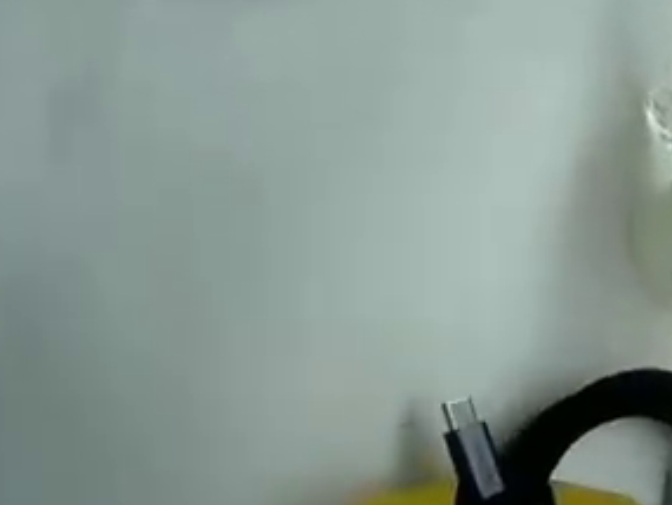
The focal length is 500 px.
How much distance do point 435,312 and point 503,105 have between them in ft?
0.283

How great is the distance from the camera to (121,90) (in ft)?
0.490

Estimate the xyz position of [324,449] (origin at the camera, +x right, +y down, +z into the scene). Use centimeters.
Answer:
(-0.5, 4.9, 12.1)

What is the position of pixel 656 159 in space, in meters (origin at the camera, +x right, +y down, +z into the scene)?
(0.134, -0.043, 0.179)

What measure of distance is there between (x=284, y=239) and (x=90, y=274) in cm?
5.7

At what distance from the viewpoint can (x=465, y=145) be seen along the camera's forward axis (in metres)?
0.162

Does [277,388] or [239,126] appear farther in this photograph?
[239,126]

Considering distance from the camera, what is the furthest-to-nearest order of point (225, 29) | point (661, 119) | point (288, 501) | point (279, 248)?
point (661, 119)
point (225, 29)
point (279, 248)
point (288, 501)

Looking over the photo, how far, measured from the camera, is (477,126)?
16.6 cm

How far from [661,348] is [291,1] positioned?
7.41 inches

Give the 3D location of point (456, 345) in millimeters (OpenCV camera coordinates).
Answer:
(33, 26, 136)

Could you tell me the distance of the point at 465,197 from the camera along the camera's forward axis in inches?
6.07

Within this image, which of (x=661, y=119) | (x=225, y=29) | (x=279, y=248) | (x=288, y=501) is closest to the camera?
(x=288, y=501)

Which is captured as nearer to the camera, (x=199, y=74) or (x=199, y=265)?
(x=199, y=265)

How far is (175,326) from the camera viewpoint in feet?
0.416

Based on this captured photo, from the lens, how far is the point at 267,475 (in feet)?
0.381

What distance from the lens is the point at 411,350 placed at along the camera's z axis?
0.134 metres

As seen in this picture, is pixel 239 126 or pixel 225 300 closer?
pixel 225 300

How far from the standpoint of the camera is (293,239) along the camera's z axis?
140mm

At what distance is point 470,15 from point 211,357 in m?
0.164

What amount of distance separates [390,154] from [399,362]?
6.5cm

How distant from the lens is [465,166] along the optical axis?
159 mm

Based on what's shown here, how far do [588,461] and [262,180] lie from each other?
0.128 meters
